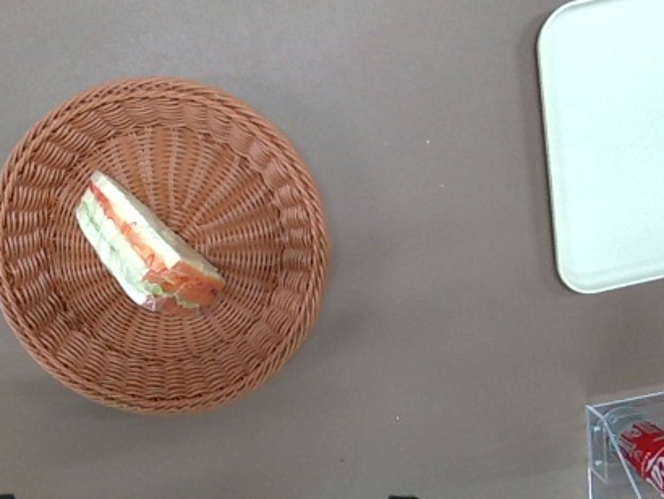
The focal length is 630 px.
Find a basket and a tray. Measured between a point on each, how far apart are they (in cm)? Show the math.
Basket: pixel (266, 311), depth ≈ 59.2 cm
Tray: pixel (663, 133), depth ≈ 57.6 cm
Gap in the image plane ≈ 40.2 cm
Depth gap = 59.2 − 57.6 = 1.6 cm
Distance = √(gap in the image plane² + depth gap²) = √(40.2² + 1.6²) = 40.2 cm
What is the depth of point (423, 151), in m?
0.58
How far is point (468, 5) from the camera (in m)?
0.55
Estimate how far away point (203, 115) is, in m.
0.53
